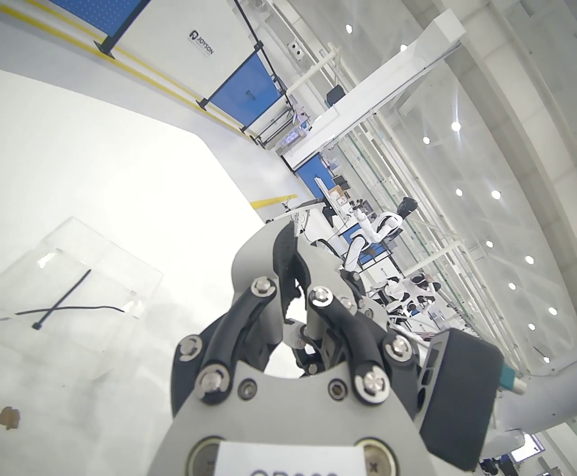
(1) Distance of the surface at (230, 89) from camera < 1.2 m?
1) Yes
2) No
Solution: 2)
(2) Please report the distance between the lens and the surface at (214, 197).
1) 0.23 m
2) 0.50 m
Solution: 2)
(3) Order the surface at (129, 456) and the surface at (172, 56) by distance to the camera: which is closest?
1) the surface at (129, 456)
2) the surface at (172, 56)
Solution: 1)
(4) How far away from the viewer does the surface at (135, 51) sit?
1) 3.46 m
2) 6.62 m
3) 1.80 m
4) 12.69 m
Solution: 3)
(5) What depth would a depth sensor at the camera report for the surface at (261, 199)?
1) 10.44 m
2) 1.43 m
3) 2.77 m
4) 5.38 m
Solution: 3)
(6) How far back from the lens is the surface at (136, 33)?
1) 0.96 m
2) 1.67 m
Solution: 2)
